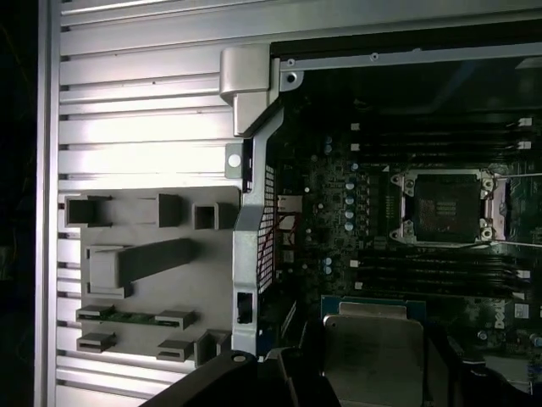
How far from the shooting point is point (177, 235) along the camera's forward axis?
1.318ft

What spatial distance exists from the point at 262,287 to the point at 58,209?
1.175ft

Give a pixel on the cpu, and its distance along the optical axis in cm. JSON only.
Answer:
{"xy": [372, 353], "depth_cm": 13.5}

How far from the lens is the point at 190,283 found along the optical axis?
0.398 meters

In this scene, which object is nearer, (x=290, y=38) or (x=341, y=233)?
(x=341, y=233)

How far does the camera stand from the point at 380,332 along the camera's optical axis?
0.134 m

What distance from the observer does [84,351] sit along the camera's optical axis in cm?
40.9

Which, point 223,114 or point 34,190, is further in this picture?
point 34,190

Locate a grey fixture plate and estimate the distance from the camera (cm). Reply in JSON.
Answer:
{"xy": [144, 263], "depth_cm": 30.4}

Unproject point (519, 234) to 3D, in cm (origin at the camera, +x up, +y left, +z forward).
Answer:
(-2.3, -23.2, 30.8)

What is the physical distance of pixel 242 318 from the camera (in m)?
0.213

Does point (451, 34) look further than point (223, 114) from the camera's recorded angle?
No

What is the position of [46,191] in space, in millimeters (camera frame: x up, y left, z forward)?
(26, 305, 454)

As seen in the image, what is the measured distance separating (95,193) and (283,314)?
0.987 ft

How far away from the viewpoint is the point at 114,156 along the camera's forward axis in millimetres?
430

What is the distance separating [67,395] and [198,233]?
0.974 ft

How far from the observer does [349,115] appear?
1.072 ft

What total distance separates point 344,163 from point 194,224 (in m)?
0.168

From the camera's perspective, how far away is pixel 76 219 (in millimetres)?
404
